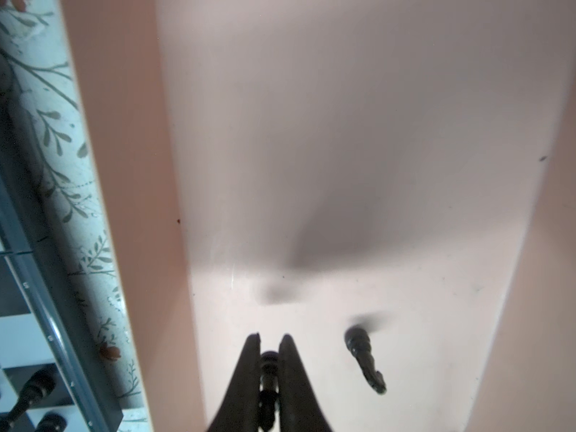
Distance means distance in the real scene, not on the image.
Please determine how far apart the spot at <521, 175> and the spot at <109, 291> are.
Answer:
~20.9 cm.
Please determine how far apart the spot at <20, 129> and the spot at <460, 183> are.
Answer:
~19.9 cm.
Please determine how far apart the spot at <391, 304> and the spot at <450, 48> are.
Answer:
~11.2 cm.
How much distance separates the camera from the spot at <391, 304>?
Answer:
~13.4 cm.
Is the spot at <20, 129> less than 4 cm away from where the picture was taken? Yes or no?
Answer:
No.
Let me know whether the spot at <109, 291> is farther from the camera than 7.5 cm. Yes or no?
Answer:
Yes.
